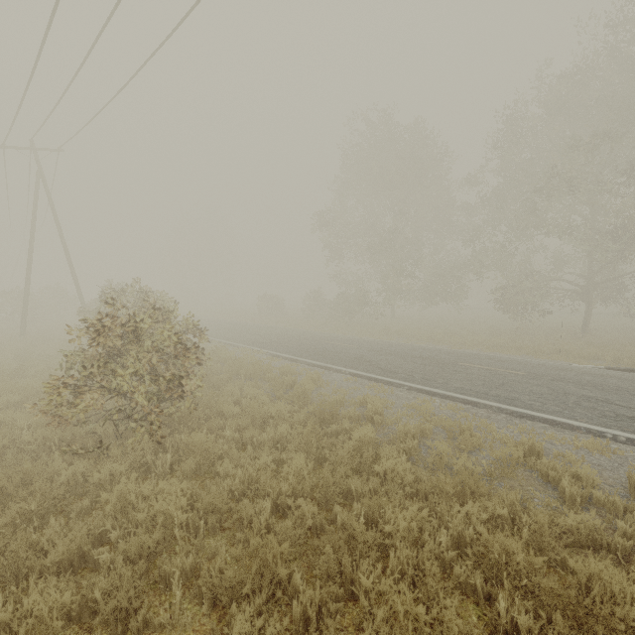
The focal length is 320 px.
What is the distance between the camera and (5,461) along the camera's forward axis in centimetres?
544

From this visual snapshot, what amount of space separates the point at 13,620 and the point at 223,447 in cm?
340

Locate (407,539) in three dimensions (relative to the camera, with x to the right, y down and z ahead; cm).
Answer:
(108, 268, 384)

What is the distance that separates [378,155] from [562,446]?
26.3m

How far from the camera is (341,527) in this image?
4270 mm

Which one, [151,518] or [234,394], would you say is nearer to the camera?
[151,518]

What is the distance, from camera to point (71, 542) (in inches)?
145

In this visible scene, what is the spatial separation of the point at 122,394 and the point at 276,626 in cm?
523

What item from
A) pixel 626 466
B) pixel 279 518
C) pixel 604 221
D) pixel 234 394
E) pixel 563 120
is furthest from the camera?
pixel 604 221

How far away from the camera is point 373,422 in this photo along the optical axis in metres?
7.45

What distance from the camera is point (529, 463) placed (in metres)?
5.59

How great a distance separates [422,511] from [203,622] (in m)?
2.77

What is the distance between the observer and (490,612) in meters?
3.28

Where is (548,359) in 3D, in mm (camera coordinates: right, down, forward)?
(10598, 1937, 14586)

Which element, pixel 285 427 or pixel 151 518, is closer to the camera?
pixel 151 518

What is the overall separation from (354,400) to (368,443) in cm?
295

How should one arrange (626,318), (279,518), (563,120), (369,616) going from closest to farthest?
(369,616)
(279,518)
(563,120)
(626,318)

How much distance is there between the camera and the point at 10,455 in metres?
5.45

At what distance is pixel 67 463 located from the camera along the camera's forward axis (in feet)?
16.9

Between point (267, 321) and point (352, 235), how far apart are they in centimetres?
1170

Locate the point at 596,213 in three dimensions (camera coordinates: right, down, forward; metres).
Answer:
(18.09, -6.71, 20.56)

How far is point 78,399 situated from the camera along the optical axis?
5832mm

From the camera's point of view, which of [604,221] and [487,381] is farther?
[604,221]
